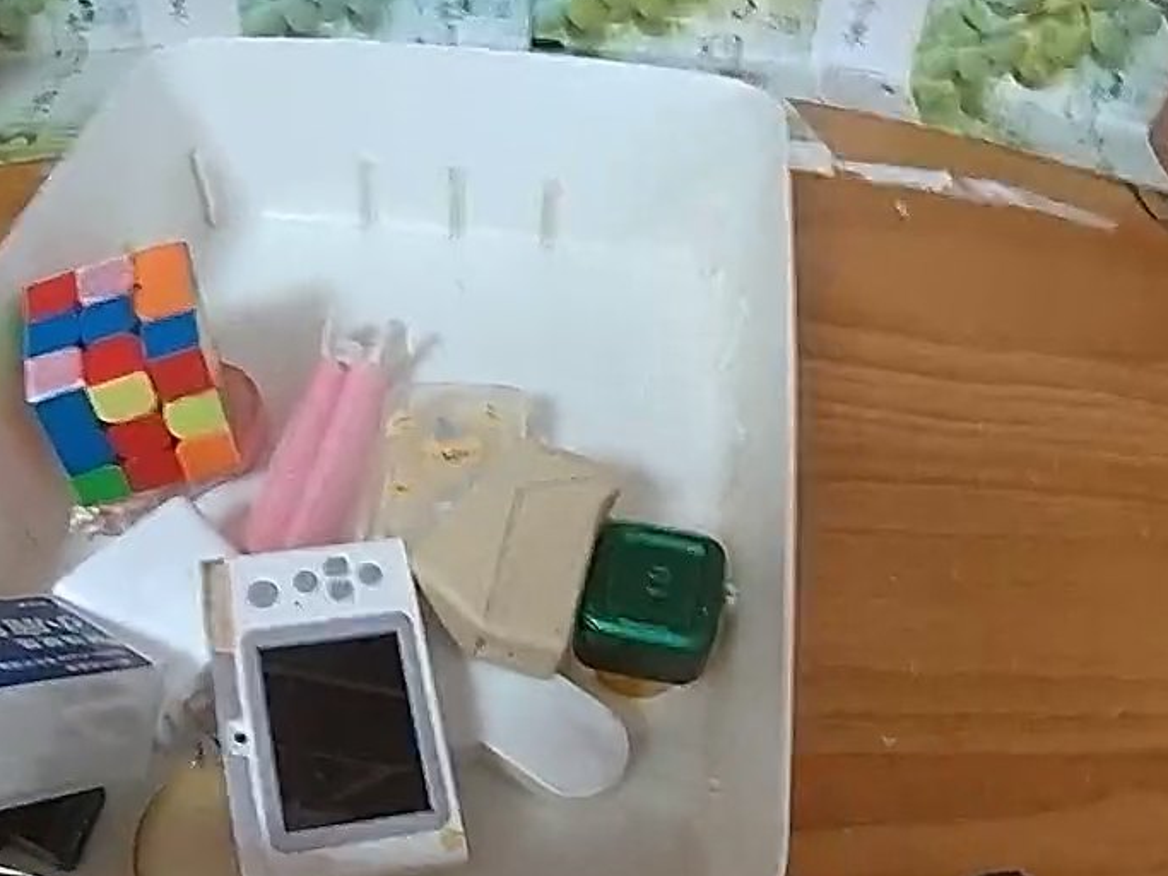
If the robot picked up the green cube at pixel (655, 604), it would carry it to the colour cube at pixel (125, 365) by moving it to the left in the frame.
From the tan box at pixel (525, 536), the spot where the colour cube at pixel (125, 365) is lies, in the camera's frame, 11.5cm to the left, 5.0cm up and 0.4cm forward.
In image terms, the vertical direction the green cube at pixel (655, 604) must move to reach the colour cube at pixel (125, 365) is up.
